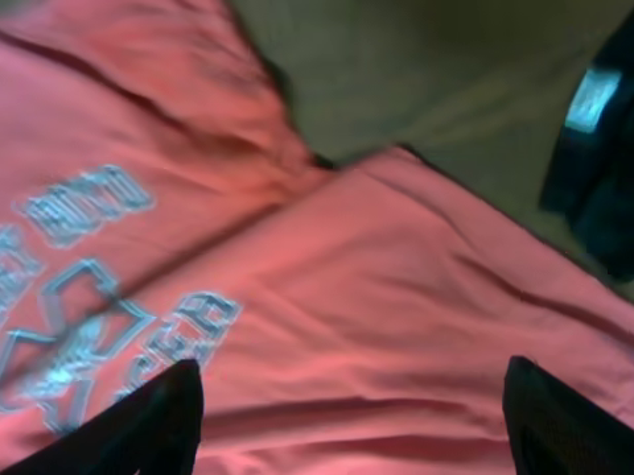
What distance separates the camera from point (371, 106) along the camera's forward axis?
31.3 centimetres

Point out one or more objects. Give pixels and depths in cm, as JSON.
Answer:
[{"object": "pale tag", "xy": [592, 99], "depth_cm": 29.0}]

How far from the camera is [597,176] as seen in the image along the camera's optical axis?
0.964 feet

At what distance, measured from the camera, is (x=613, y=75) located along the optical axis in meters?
0.287

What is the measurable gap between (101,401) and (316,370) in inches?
7.03

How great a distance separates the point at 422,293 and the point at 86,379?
0.278 m

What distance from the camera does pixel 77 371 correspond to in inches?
14.20

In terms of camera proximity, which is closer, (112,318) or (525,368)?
(525,368)

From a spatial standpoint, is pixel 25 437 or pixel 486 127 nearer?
pixel 486 127

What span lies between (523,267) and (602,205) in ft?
0.237

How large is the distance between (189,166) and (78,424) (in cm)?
23.0

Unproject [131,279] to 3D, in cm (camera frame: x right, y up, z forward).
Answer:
(-14.5, -3.3, 34.9)

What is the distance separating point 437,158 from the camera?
0.309m

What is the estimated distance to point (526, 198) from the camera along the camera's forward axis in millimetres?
302

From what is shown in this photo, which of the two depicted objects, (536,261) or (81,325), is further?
(81,325)

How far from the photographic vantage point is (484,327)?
0.313 metres

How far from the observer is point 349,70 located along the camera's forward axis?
31.4 centimetres

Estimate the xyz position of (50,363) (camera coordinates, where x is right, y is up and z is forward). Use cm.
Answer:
(-21.5, -10.2, 36.3)
